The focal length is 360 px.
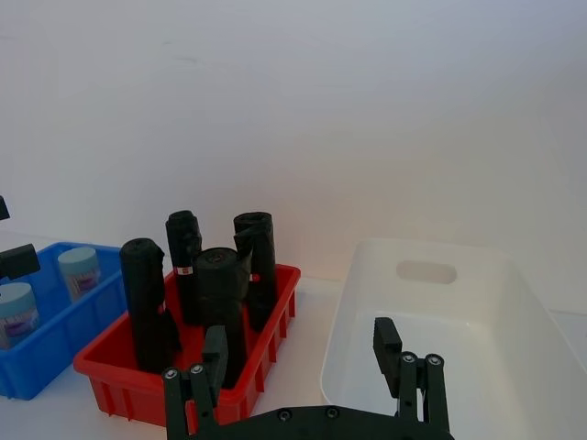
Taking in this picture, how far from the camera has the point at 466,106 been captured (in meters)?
0.464

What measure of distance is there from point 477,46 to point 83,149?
0.653 metres

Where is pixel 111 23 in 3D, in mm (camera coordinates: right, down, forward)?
(-281, -307, 557)

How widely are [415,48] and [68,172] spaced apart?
0.646m

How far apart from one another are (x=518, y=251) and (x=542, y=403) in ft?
0.798

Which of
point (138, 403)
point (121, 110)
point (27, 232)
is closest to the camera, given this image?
point (138, 403)

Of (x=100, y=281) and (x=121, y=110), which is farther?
(x=121, y=110)

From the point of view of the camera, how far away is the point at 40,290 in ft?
1.844

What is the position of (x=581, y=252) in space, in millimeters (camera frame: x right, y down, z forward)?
(396, 44, 489)

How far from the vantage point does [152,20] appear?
0.538 m

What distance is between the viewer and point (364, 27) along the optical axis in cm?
46.3

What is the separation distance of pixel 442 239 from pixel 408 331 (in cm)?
14.8

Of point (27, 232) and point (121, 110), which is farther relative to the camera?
point (27, 232)

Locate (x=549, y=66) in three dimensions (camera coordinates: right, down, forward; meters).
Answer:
(0.306, -0.183, 0.424)

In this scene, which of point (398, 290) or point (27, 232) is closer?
point (398, 290)

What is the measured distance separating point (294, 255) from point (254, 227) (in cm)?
20.6

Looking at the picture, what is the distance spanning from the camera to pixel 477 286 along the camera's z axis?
47.0 cm

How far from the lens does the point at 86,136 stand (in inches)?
25.44

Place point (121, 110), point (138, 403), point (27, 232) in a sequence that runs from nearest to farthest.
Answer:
point (138, 403) → point (121, 110) → point (27, 232)

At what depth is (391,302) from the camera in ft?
1.691

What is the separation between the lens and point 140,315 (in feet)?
1.253

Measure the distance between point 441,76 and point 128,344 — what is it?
502 millimetres

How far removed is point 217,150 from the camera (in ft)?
1.922
